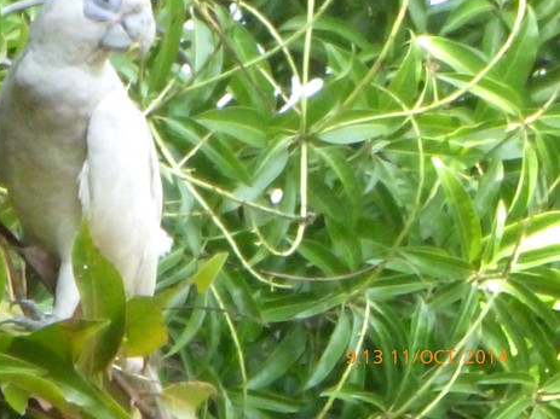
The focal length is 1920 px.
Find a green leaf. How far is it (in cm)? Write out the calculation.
Position in the image: (98, 301)
Edges: (85, 220), (107, 367)
Size in the image = √((107 − 85)² + (367 − 220)²) = 149 px
Actual size ≈ 9.1 cm
Depth = focal length × actual size ÷ size in the image = 1920 × 9.1 ÷ 149 = 117.3 cm
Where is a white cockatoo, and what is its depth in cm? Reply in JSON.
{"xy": [80, 134], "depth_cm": 149.6}
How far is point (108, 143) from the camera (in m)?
1.468
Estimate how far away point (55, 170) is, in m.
1.496
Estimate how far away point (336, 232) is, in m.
1.587
